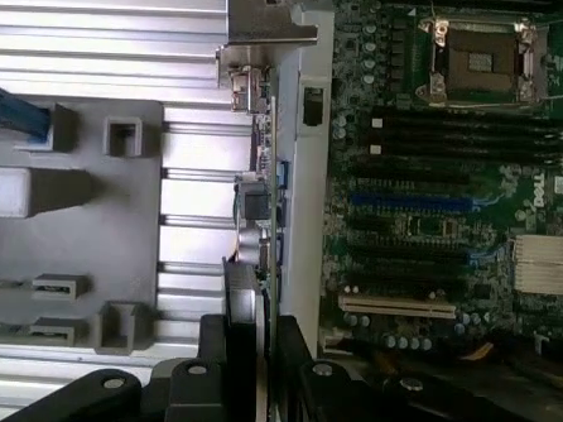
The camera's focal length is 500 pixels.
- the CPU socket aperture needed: 8.8 cm
